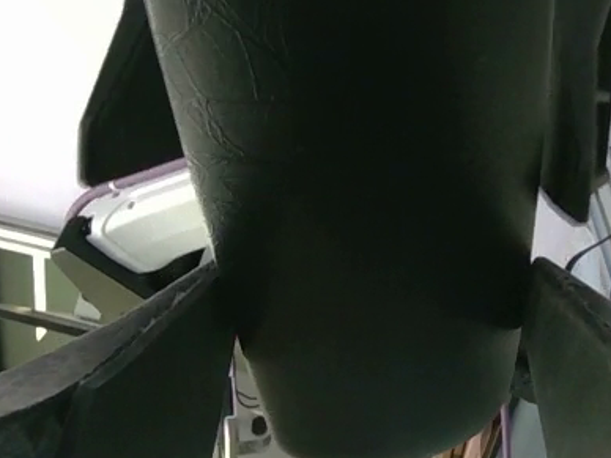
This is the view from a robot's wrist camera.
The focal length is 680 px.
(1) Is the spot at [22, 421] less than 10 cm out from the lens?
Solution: Yes.
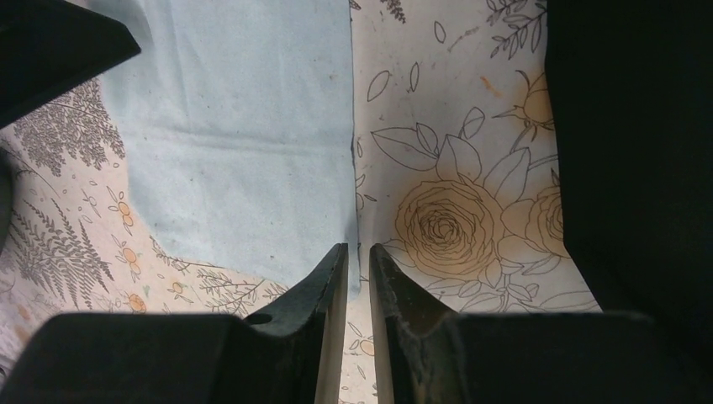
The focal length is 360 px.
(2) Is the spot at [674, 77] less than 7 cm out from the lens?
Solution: No.
